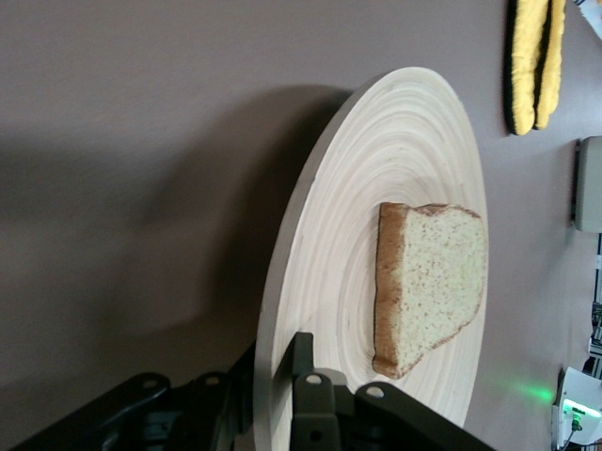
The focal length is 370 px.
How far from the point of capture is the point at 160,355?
0.157m

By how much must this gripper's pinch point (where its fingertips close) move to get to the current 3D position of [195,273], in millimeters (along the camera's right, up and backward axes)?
(-39, 42, -2)

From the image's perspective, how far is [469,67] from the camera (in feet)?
1.231

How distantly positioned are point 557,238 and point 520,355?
0.313 meters

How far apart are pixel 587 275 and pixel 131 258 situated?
4.990 ft

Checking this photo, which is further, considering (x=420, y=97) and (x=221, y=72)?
(x=420, y=97)

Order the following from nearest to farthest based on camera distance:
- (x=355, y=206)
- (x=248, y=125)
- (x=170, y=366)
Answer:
(x=170, y=366), (x=248, y=125), (x=355, y=206)

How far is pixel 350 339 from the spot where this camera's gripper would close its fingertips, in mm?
65

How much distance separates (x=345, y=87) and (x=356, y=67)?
0.018m

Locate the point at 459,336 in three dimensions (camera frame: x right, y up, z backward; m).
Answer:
(0.133, -0.092, -0.311)

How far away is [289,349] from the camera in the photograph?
0.467ft

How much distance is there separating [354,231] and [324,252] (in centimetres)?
3.5

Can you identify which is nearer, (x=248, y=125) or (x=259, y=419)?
(x=259, y=419)

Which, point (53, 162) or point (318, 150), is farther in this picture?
point (318, 150)

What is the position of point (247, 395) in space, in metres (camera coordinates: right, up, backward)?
(-0.017, -0.051, -0.111)

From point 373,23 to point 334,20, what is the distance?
0.045 metres

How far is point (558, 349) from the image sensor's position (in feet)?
3.012

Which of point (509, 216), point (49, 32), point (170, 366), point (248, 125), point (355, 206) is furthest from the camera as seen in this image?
point (509, 216)

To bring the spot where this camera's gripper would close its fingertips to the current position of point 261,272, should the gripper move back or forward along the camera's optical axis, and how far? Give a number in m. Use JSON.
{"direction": "forward", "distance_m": 0.030}

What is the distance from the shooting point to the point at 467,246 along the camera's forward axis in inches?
11.15

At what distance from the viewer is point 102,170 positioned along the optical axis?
13.5 centimetres

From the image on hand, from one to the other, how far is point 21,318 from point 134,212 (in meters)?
0.051

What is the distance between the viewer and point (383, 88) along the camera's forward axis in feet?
0.587

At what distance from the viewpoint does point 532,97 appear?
1.663 feet

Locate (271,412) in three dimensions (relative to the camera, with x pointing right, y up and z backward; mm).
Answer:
(-11, -64, -127)

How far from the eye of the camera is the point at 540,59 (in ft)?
1.654

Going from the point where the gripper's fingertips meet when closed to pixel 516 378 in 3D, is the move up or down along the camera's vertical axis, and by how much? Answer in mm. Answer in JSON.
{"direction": "down", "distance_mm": 196}
